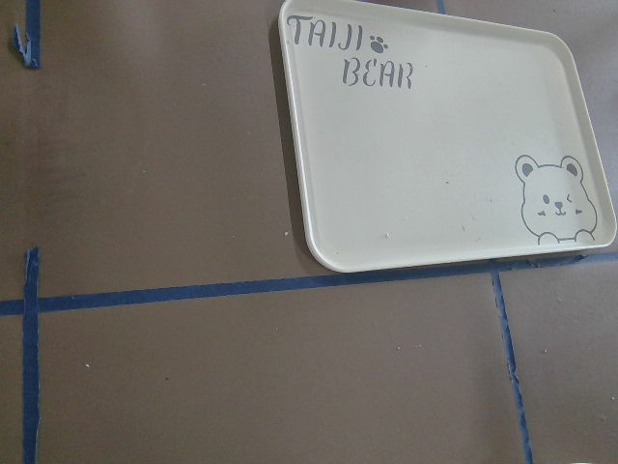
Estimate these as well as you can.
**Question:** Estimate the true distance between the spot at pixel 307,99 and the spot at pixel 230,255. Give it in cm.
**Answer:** approximately 16.2 centimeters

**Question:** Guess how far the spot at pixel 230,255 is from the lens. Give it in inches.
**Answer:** approximately 14.0 inches

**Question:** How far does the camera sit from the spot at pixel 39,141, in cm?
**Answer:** approximately 32.3 centimeters

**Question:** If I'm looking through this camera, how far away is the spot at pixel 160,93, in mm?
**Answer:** approximately 363 millimeters

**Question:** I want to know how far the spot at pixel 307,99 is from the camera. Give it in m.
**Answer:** approximately 0.410 meters

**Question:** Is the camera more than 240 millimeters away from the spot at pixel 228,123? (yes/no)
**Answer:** yes

